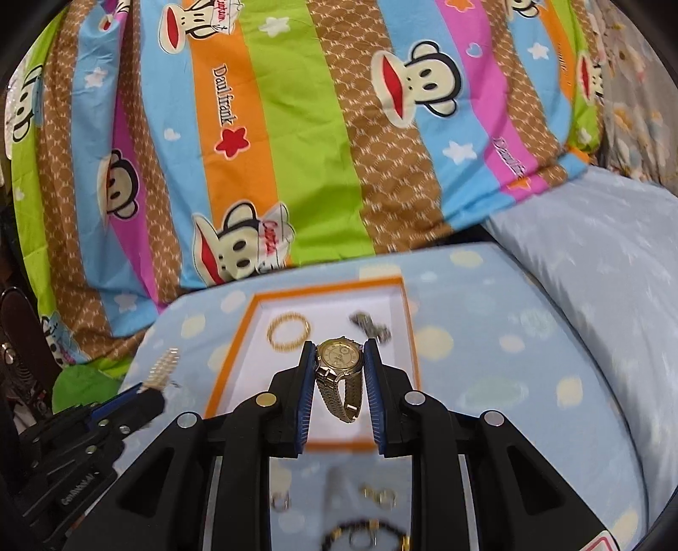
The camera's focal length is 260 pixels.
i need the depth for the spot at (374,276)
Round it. Around 0.38 m
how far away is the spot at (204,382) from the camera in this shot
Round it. Around 0.29 m
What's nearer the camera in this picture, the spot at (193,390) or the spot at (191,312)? The spot at (193,390)
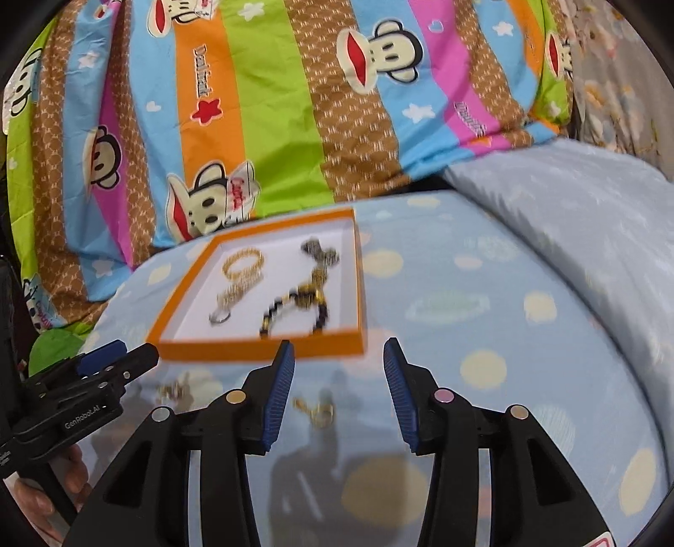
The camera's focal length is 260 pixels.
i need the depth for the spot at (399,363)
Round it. Around 0.09 m
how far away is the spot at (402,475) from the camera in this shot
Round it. Around 0.12 m
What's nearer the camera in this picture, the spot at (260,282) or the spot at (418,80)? The spot at (260,282)
